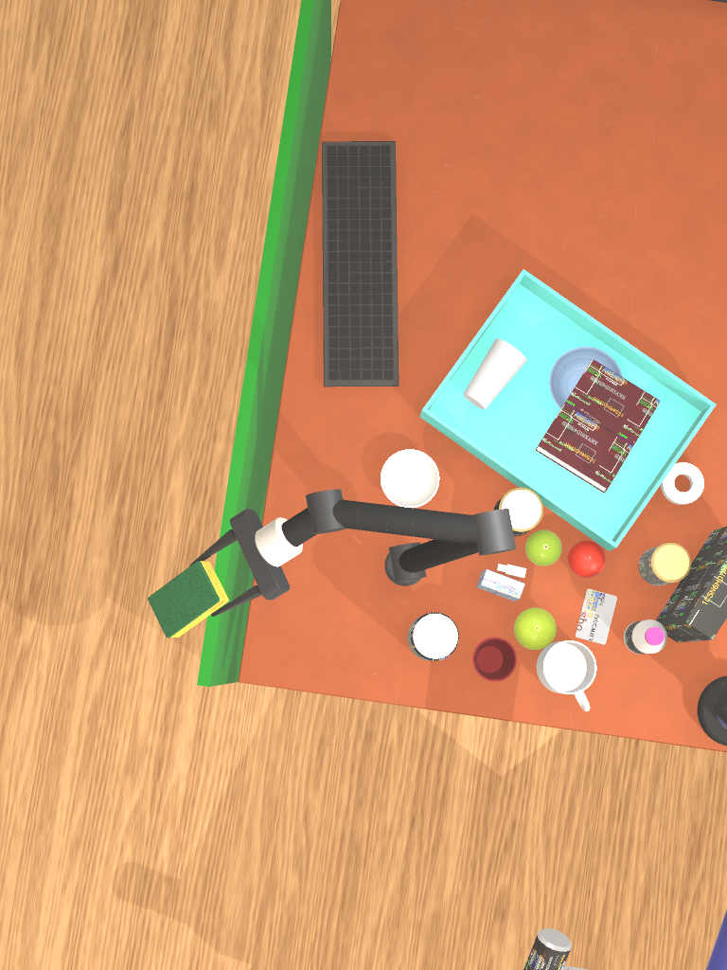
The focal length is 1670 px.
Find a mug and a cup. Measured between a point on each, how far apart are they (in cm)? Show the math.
Mug: at (567, 669), depth ≈ 284.5 cm
Cup: at (494, 659), depth ≈ 284.4 cm
Difference across the image ≈ 12.5 cm
Depth difference = 284.5 - 284.4 = 0.1 cm
Distance = sqrt(difference across the image^2 + depth difference^2) = sqrt(12.5^2 + 0.1^2) = 12.5 cm
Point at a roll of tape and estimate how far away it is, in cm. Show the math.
Position in the image: (694, 484)
Opposite edges: (672, 501), (696, 467)
Apparent span = sqrt((696 - 672)^2 + (501 - 467)^2) = 42 px
True span ≈ 7.3 cm
Depth = focal length * true span / apparent span = 1670 * 7.3 / 42 = 290.3 cm
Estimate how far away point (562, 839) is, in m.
3.616
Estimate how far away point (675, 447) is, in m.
2.891
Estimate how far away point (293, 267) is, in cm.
331.3
